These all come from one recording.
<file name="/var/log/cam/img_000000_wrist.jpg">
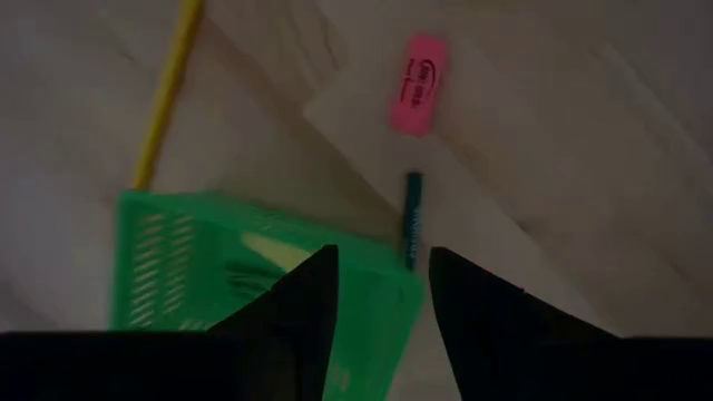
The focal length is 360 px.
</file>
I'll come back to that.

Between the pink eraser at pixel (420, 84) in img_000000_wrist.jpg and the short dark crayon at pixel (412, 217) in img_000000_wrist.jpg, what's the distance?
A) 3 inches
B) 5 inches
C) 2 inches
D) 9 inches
A
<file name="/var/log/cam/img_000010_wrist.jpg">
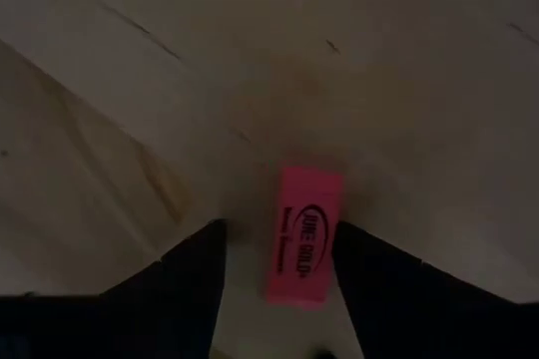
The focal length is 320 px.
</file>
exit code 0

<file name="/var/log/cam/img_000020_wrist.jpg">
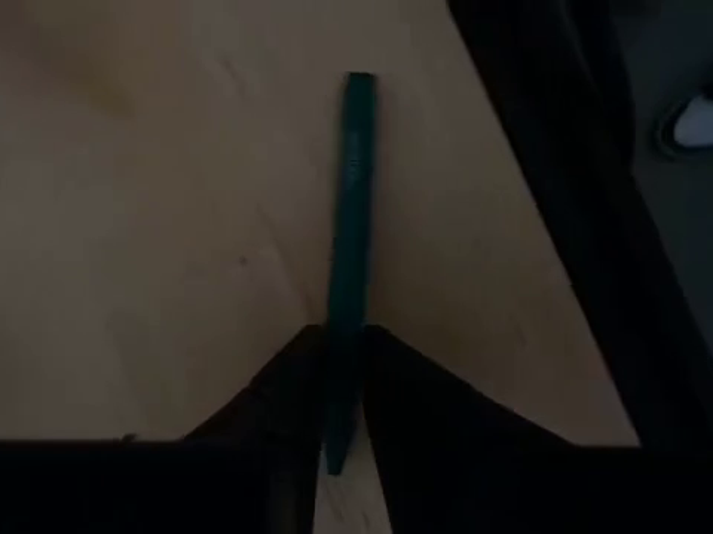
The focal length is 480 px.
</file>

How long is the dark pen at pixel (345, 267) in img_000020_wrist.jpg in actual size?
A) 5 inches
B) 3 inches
B
